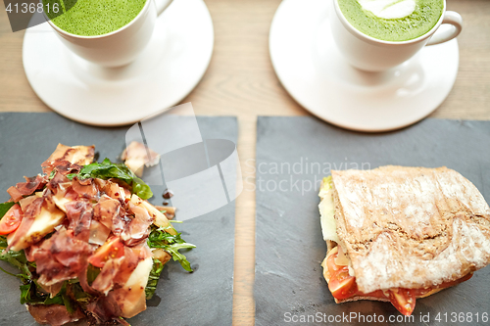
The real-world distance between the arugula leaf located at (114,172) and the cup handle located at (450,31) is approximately 12.3 in.
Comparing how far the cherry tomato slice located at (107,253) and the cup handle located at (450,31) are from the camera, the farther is the cup handle.
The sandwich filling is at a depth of 15.5 in.
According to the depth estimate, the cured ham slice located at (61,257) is 13.5 in from the camera.
